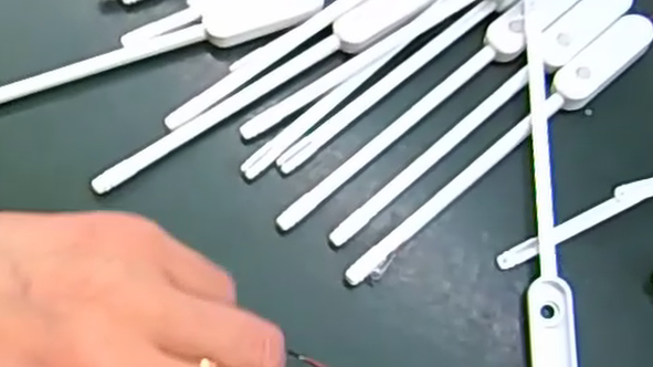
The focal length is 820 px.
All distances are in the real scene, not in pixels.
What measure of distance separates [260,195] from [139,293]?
9.0cm

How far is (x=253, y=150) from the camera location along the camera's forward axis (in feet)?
0.96

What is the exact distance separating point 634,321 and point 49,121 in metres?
0.22

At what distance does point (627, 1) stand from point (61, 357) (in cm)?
23.6

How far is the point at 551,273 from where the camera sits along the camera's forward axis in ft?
0.91

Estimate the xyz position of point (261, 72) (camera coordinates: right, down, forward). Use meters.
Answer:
(-0.024, -0.040, 0.297)

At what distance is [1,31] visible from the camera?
0.30 meters

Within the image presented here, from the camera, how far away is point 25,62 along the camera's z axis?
0.30 m

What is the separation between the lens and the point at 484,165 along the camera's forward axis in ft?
0.96

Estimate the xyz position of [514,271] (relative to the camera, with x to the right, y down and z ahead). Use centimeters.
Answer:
(6.5, 3.0, 28.4)

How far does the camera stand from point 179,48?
30.0cm

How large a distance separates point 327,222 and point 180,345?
0.09 m

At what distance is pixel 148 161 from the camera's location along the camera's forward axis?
28.8cm

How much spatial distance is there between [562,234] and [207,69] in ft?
0.46

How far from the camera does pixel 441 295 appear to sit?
0.28 m

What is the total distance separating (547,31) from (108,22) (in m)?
0.16

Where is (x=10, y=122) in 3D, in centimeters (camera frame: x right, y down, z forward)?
(-11.3, -2.2, 29.2)

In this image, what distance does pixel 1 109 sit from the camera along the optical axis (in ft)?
0.96
